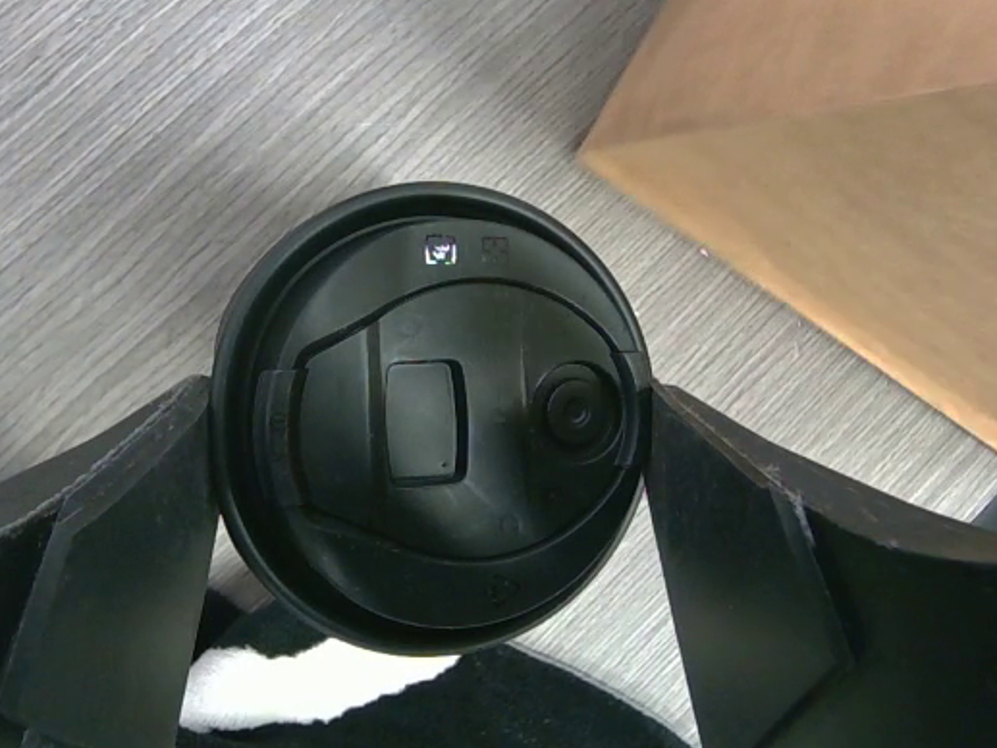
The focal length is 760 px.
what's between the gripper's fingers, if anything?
it's got something with a round black plastic lid, probably a travel cup, between its two fingers.
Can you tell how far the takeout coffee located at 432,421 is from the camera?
5.1 inches
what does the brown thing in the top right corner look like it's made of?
it looks like it's made of cardboard or brown paper.
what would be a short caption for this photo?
round black lid seen from above
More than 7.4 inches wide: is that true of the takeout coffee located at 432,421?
No
